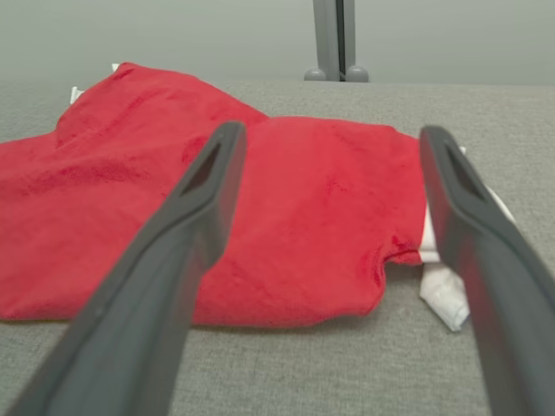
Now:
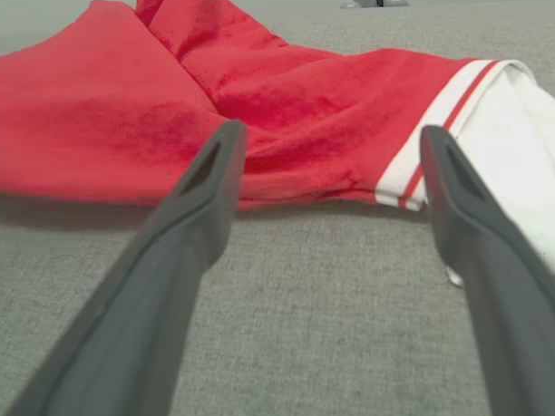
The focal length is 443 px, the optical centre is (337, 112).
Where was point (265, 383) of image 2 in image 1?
[211, 415]
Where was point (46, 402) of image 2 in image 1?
on the gripper
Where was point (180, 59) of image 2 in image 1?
[156, 124]
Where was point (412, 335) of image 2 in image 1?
[337, 376]
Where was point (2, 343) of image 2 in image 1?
out of view
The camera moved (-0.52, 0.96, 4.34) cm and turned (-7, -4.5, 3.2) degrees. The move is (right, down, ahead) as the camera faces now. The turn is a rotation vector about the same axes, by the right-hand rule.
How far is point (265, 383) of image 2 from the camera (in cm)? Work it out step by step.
Same point in image 1: (211, 415)
Lens distortion: too large to triangulate
Depth by eye ≈ 14.9 cm
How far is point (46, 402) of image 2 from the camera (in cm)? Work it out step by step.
Same point in image 1: it moves with the camera, so can't triangulate
Depth by eye ≈ 5.1 cm
